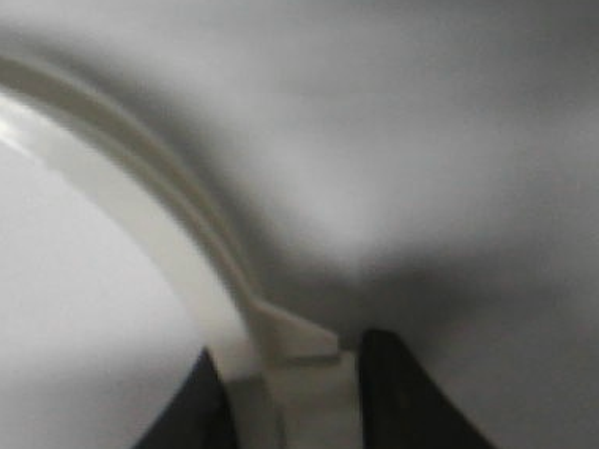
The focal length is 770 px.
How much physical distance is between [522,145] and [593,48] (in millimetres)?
17

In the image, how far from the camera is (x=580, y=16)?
0.356 feet

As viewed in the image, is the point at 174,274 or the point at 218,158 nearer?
the point at 174,274

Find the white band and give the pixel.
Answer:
(111,181)

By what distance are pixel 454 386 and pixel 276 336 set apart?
35 mm

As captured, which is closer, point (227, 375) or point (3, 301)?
point (227, 375)

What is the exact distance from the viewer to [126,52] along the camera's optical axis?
0.382ft

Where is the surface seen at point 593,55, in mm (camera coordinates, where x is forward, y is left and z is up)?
(110, -42, 24)

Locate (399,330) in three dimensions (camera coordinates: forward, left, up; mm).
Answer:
(123, -16, -17)

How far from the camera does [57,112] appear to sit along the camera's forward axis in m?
0.094

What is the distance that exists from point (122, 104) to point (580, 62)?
6.8 cm

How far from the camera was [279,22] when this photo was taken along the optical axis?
0.113 metres

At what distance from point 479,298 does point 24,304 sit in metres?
0.072

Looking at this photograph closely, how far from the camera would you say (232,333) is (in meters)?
0.099

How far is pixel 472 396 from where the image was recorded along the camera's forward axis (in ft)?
0.408

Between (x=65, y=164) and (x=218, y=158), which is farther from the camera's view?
(x=218, y=158)

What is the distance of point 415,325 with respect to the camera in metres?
0.122

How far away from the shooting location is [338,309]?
123mm
